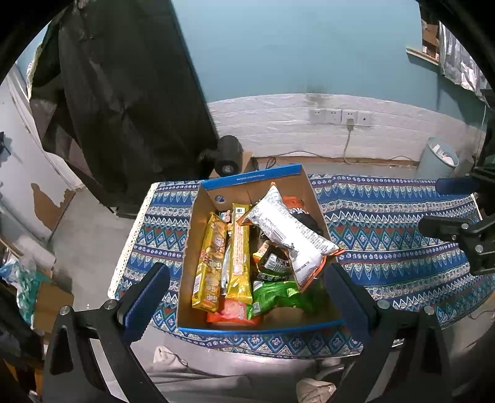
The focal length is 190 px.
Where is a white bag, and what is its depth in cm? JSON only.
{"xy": [288, 229], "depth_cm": 23.5}
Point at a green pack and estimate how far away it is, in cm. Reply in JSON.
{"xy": [278, 294], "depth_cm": 26.6}
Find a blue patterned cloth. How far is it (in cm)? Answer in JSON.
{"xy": [387, 236], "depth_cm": 34.3}
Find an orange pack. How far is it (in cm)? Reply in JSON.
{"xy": [232, 313], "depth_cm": 28.1}
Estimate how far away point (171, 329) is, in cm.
31.3
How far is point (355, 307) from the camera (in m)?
0.067
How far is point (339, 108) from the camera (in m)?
0.749
